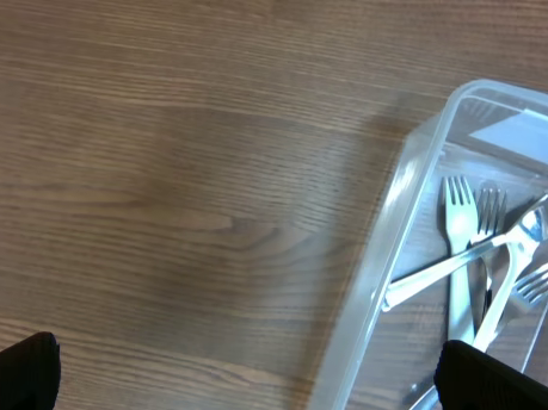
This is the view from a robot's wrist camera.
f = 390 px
Prompt: Identify whether the metal fork at (534,287) is left or right of the gripper in the image.
[A] right
[B] left
Response: [A]

Prompt: How far does the hand need to go straight ahead to be even with the metal fork at (534,287)?
[A] 0.71 m
[B] 0.10 m
[C] 0.37 m
[D] 0.19 m
Response: [D]

